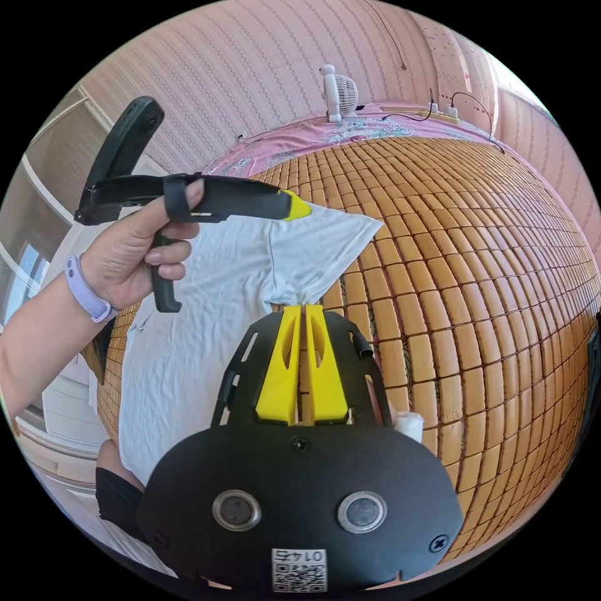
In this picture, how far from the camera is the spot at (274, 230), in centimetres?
About 24.1 centimetres.
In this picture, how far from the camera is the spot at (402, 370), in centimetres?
About 11.8 centimetres.
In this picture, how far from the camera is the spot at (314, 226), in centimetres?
About 21.9 centimetres.
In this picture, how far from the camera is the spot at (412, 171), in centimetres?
About 20.8 centimetres.
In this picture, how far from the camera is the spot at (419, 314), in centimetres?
About 13.0 centimetres.
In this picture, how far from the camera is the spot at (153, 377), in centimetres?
About 22.2 centimetres.
